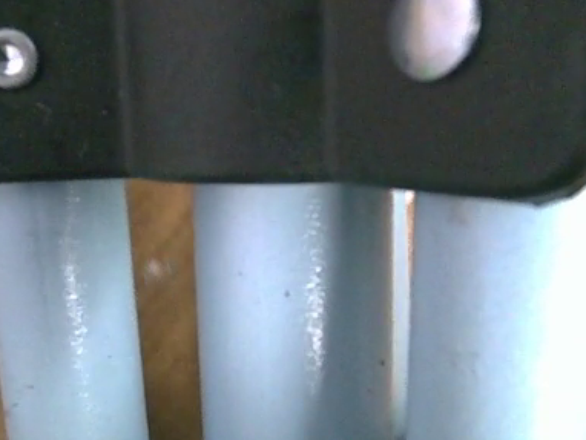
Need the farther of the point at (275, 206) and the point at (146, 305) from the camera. The point at (146, 305).
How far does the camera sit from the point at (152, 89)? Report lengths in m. 0.049 m.
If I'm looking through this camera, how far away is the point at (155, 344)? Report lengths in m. 0.098 m.
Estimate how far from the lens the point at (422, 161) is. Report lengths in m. 0.045 m.
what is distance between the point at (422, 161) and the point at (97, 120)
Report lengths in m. 0.027 m.
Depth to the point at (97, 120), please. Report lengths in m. 0.051 m.
